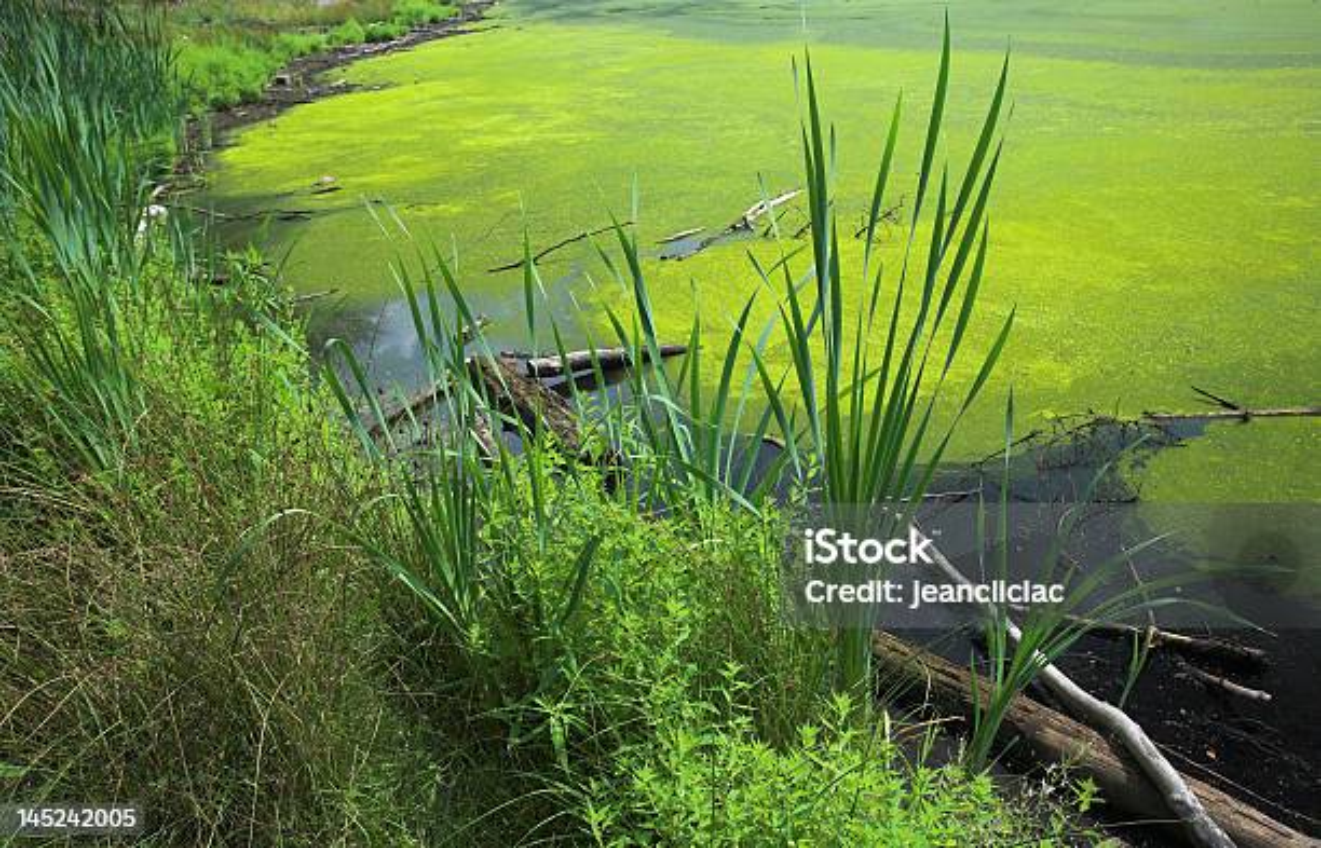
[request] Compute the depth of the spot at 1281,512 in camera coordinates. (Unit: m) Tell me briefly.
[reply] I'd estimate 5.41 m.
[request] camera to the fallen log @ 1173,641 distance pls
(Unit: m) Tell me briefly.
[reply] About 4.97 m.
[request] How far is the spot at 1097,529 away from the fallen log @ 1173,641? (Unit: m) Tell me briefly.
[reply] That's roughly 0.55 m.
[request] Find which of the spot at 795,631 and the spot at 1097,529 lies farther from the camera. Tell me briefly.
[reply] The farther one is the spot at 1097,529.
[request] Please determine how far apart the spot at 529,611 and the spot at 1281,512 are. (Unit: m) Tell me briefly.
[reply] Around 2.67 m.
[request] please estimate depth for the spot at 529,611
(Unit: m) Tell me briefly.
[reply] Somewhere near 4.17 m.
